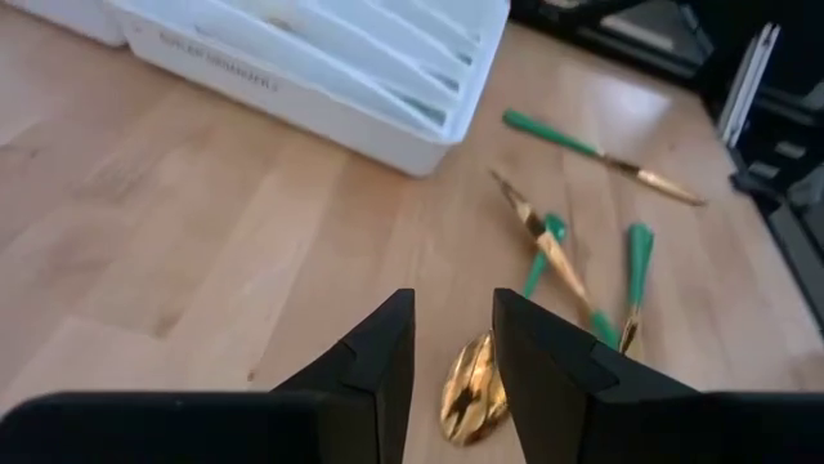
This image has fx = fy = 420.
Move the jaws to point at the gold spoon at 470,389: how far each way, in centimetres? Return JSON. Use signs: + is left and down.

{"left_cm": -1.9, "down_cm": 9.9}

How far forward along the approach axis does the gold spoon at 470,389 sit relative to the gripper's fingertips, in centimetres? Return JSON.

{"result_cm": 8.6}

